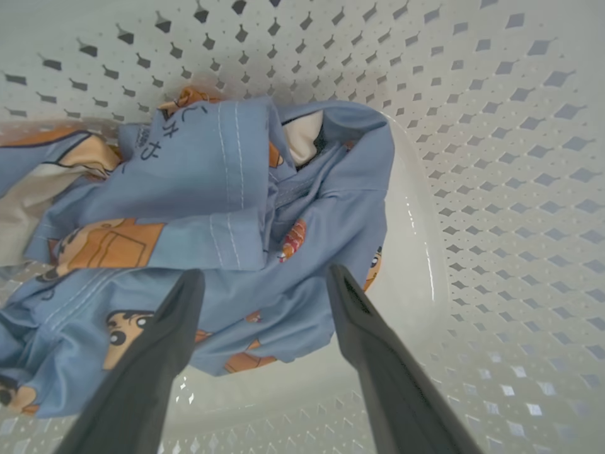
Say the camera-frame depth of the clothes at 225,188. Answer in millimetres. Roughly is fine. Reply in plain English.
Its depth is about 119 mm.
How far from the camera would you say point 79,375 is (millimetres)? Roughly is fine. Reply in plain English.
Estimated at 116 mm.
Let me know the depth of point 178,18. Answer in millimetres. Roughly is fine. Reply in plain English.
It's about 89 mm away.
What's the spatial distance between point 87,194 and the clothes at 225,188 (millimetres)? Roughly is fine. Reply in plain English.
roughly 63 mm
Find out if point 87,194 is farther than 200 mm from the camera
no
